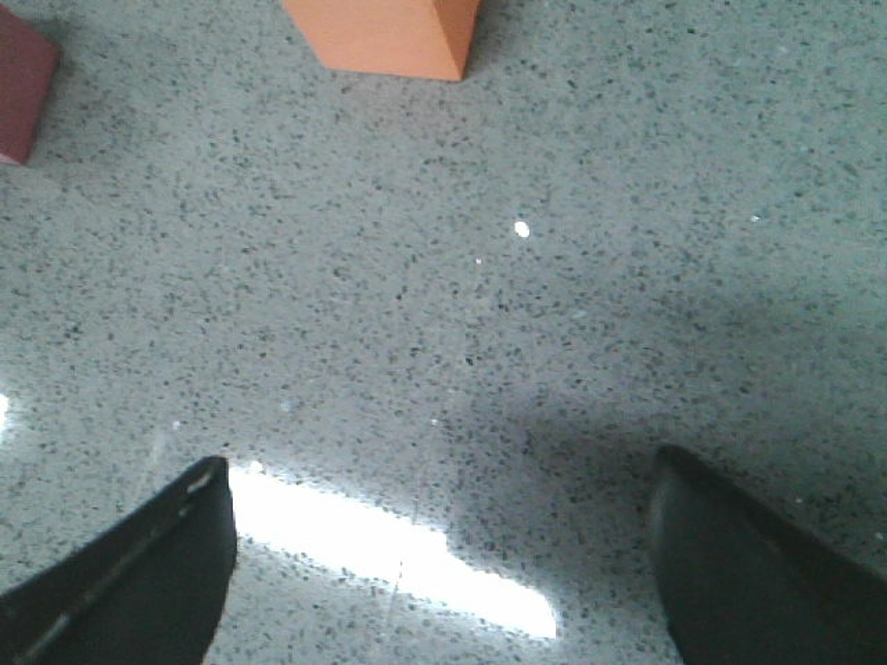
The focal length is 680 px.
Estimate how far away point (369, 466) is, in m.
0.259
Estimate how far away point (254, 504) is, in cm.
26.5
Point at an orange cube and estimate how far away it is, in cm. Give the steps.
Position in the image: (405, 38)
Endpoints: (306, 40), (470, 40)
Apparent size = 470 - 306 = 164 px
Real size ≈ 6.6 cm
Depth = focal length × real size / apparent size = 680 × 6.6 / 164 = 27.4 cm
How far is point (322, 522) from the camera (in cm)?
25.8
